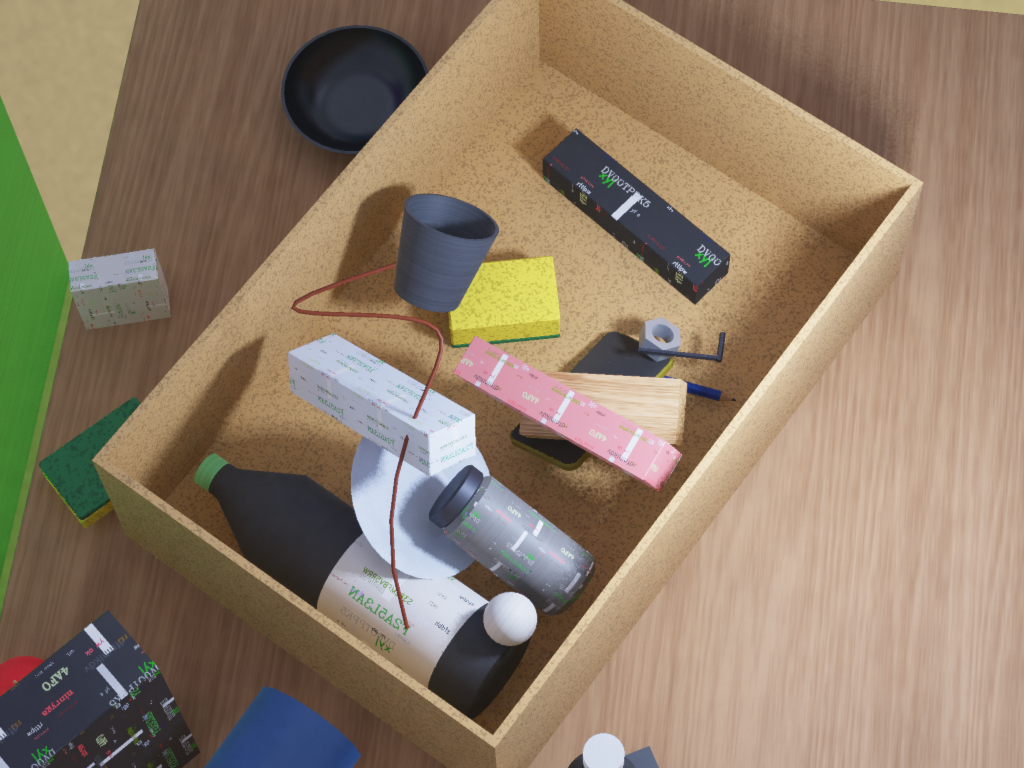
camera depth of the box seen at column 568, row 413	1.97 metres
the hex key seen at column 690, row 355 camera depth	2.08 metres
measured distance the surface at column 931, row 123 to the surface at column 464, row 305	0.48 metres
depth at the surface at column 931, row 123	2.24 metres
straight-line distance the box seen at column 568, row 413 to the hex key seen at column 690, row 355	0.16 metres
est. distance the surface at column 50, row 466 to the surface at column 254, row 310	0.23 metres
